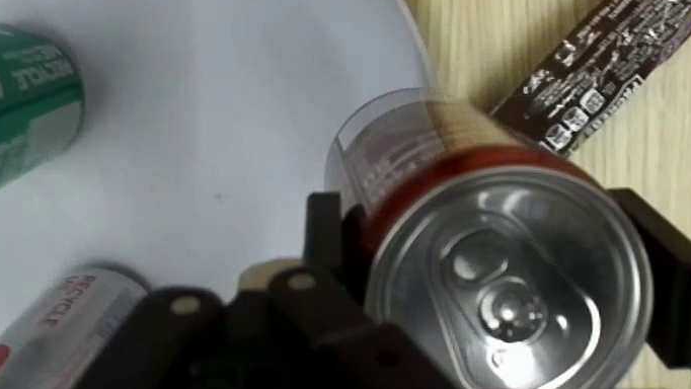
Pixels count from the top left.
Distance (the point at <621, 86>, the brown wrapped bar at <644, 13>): 0.03 metres
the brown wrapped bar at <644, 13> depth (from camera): 0.25 metres
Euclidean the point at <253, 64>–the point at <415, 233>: 0.17 metres
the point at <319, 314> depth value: 0.11 metres
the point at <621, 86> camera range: 0.26 metres
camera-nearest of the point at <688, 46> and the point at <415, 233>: the point at <415, 233>
